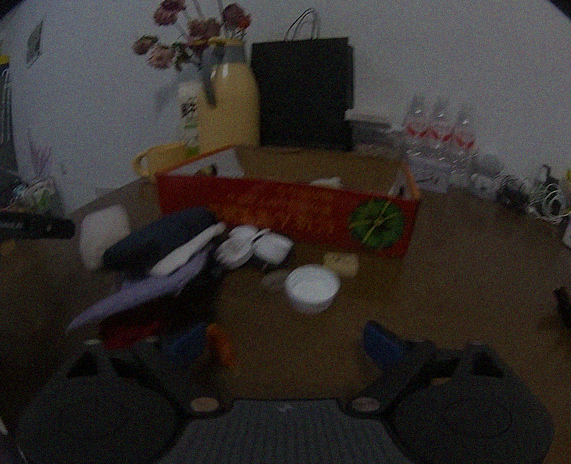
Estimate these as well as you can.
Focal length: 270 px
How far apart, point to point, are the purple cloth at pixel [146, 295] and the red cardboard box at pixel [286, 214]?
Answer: 7.3 inches.
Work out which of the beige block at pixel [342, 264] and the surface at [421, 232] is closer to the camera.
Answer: The beige block at pixel [342, 264].
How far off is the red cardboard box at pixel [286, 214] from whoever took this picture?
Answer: 11.8 inches.
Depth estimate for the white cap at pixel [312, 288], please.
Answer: 8.2 inches.
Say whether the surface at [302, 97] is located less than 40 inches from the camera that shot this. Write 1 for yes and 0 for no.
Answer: 1
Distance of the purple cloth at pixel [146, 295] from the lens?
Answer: 5.5 inches.
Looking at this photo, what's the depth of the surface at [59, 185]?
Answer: 51.5 inches.
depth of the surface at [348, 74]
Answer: 20.5 inches.
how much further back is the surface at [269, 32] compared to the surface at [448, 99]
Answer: 3.9 inches.
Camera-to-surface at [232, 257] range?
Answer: 10.1 inches.
